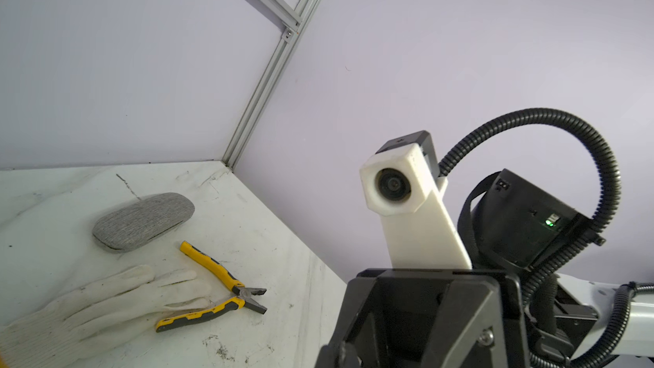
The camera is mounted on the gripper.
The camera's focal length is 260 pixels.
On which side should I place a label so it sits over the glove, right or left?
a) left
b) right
a)
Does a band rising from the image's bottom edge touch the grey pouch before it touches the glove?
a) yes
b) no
b)
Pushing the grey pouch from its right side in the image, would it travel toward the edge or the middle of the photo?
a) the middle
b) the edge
b)
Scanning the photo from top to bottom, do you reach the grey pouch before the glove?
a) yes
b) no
a)
